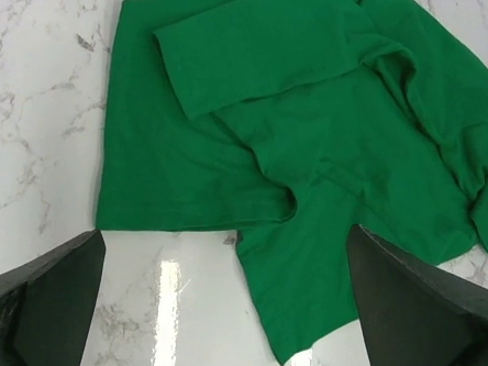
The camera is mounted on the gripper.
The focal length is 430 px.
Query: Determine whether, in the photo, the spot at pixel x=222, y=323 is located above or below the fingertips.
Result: Below.
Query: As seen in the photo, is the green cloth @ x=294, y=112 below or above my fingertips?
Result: Above.
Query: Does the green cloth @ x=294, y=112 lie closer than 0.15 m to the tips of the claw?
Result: No.
